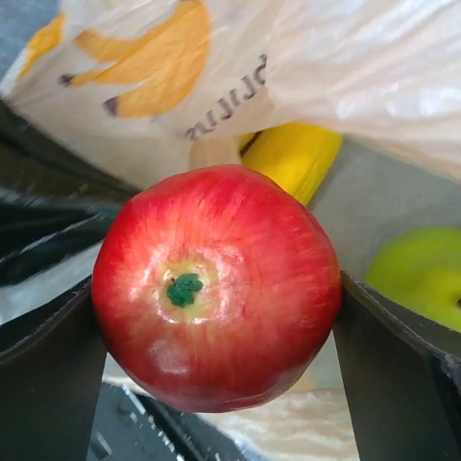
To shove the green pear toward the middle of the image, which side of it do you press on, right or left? Right
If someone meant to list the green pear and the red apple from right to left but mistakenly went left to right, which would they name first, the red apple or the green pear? The red apple
